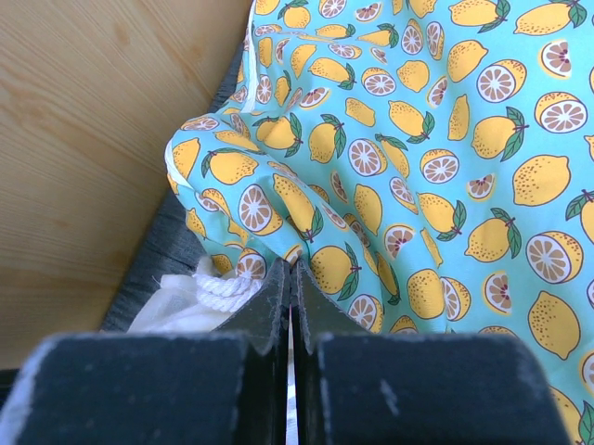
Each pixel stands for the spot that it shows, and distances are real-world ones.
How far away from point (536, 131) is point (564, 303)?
0.076m

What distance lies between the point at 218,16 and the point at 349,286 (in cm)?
26.6

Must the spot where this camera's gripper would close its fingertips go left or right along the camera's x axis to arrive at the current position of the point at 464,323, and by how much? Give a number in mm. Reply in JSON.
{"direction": "right", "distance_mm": 82}

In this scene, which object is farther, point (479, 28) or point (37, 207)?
point (37, 207)

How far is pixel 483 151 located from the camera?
0.178m

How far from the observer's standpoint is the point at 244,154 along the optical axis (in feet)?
0.524

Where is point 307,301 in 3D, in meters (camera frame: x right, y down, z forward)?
(0.003, 0.021, 0.099)

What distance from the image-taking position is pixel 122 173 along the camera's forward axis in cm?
26.2

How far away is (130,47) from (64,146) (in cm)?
7.8

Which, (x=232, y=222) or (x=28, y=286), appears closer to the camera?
(x=232, y=222)

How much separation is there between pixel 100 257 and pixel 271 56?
0.634 ft

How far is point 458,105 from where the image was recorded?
0.628 ft

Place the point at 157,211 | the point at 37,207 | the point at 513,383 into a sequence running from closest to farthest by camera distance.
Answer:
the point at 513,383, the point at 37,207, the point at 157,211

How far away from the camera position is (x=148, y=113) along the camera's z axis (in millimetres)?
265

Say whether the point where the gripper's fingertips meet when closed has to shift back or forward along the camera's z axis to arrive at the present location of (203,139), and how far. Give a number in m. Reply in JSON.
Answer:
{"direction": "forward", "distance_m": 0.022}

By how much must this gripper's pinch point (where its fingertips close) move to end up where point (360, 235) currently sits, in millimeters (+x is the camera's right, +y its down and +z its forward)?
(34, -12, 27)

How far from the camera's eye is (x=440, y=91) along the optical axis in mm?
201

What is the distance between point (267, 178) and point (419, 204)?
0.285ft

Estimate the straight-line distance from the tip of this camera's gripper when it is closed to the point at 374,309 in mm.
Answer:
41

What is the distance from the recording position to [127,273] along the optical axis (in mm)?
299

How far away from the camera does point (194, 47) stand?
286 mm

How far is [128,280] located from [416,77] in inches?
10.17

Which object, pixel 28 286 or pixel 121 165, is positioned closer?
pixel 28 286

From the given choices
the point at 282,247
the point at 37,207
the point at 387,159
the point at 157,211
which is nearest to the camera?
the point at 282,247

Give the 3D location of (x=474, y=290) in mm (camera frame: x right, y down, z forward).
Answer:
(86, 32, 172)

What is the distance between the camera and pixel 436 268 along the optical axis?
0.169 meters

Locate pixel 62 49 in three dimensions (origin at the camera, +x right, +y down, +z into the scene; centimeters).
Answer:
(-12.6, -9.4, 19.4)
